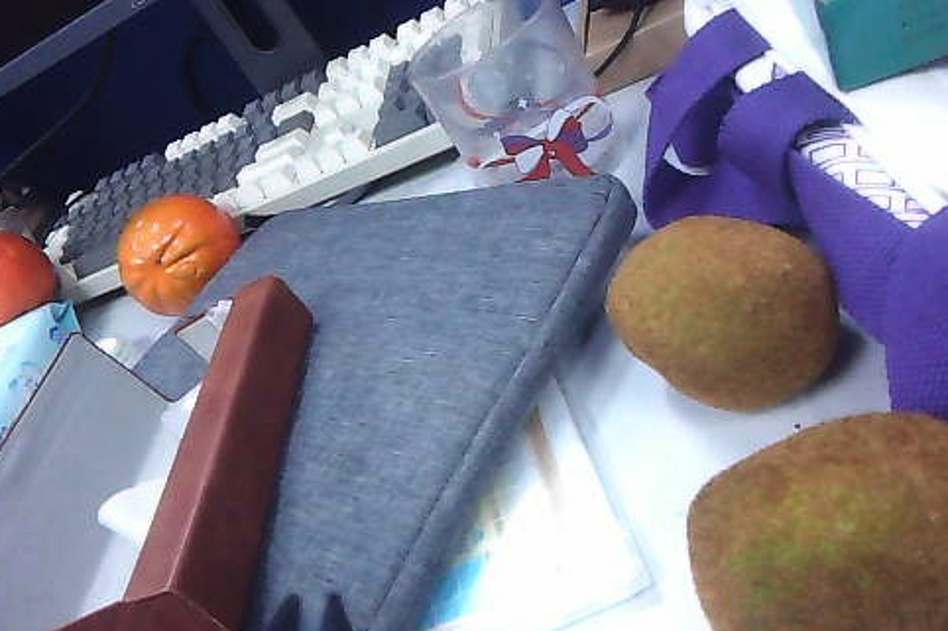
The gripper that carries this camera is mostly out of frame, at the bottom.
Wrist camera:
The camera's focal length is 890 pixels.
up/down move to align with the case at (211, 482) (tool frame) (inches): 5 down
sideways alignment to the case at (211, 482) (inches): 2 left
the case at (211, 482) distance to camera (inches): 12
